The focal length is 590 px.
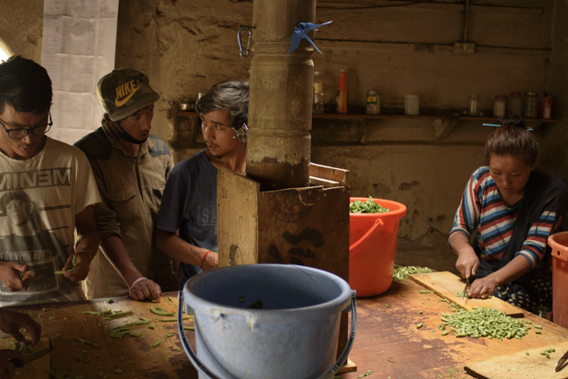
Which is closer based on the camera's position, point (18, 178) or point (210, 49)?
point (18, 178)

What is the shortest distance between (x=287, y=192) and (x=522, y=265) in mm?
1852

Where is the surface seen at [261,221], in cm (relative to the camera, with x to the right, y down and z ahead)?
(-8, 12, 211)

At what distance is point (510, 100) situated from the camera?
6433mm

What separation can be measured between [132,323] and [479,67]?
5.04 meters

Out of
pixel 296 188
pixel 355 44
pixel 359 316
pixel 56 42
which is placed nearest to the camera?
pixel 296 188

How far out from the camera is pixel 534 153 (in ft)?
11.4

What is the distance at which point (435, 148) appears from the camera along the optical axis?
6313 mm

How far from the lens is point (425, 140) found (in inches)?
247

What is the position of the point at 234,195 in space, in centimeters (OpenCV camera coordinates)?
(-19, 2, 229)

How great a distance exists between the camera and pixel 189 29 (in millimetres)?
5184

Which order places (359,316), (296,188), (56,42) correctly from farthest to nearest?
(56,42), (359,316), (296,188)

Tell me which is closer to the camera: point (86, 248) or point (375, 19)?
point (86, 248)

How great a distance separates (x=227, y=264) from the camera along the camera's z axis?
2406 millimetres

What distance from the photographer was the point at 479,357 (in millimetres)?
2376

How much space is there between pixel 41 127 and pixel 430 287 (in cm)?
221

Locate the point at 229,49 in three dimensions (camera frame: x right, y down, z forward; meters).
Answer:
(-0.49, -1.25, 5.34)

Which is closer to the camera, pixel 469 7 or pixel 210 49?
pixel 210 49

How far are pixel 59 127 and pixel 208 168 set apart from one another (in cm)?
210

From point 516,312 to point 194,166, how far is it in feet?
6.11

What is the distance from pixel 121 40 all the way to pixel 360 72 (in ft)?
7.53

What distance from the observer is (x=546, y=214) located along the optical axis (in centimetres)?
345

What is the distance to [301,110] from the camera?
228 cm
